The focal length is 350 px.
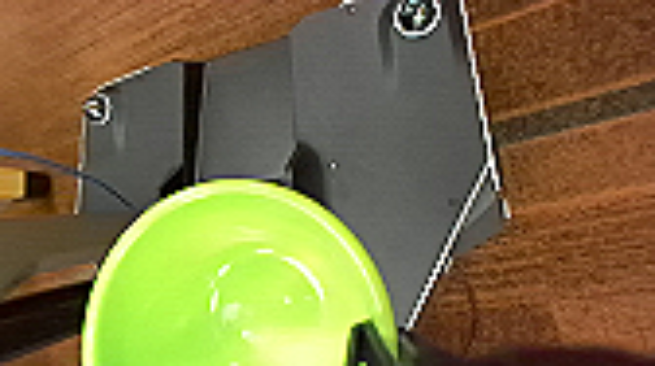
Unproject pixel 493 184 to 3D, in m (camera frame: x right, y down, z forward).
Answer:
(0.183, 0.002, 0.387)

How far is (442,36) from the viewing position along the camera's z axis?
41.9cm

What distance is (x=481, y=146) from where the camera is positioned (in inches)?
15.29

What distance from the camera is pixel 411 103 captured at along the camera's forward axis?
423 millimetres

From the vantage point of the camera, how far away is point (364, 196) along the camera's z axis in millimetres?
424

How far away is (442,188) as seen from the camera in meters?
0.393

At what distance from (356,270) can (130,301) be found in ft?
0.323

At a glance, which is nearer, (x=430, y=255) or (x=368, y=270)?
(x=368, y=270)

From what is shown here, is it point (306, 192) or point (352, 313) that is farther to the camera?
point (306, 192)

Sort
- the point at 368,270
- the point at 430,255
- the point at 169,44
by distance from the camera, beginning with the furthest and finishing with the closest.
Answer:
the point at 169,44 → the point at 430,255 → the point at 368,270

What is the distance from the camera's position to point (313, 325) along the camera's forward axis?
162mm

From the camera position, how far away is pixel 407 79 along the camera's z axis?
0.429 m

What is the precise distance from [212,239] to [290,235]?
0.121 ft

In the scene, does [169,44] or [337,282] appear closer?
[337,282]

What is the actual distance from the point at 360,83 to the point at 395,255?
0.218 meters

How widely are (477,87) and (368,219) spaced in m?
0.196

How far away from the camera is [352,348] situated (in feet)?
0.394

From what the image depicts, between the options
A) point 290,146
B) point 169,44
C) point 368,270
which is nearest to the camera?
point 368,270

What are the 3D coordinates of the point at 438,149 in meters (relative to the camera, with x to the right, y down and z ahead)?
(0.128, -0.038, 0.403)

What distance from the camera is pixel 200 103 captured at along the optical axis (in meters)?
0.591

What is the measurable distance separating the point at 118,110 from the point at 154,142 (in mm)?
105

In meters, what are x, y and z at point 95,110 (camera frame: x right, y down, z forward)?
(-0.396, -0.124, 0.603)

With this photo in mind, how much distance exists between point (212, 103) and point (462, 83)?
39.1 centimetres
